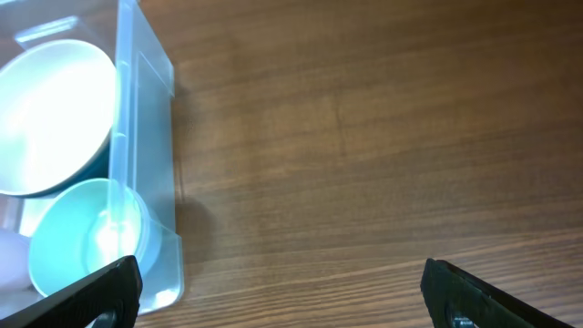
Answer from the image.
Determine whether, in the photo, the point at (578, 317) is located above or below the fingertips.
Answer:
below
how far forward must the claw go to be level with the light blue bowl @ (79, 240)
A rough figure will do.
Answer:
~18 cm
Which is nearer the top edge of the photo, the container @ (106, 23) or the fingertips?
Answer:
the container @ (106, 23)
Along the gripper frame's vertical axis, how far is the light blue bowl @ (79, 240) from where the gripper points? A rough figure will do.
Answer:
14 cm down
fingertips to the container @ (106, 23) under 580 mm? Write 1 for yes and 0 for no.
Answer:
1
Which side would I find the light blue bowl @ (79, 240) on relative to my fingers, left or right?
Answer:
left
